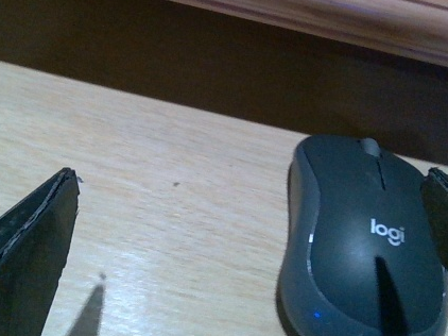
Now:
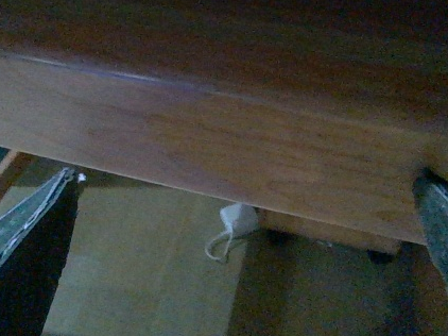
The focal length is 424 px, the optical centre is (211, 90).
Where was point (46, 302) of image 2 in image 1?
on the gripper
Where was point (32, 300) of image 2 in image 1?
on the gripper
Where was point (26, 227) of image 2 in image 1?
on the gripper
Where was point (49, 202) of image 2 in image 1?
on the gripper
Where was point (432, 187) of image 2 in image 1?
on the gripper
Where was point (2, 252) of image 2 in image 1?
on the gripper
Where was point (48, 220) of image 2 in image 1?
on the gripper
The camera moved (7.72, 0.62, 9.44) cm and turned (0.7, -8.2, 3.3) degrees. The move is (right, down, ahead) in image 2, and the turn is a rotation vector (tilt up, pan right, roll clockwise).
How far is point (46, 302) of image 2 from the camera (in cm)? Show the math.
In image 1: it moves with the camera, so can't triangulate
Estimated depth ≈ 8.6 cm
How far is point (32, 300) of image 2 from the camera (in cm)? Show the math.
In image 1: it moves with the camera, so can't triangulate
Estimated depth ≈ 8.0 cm
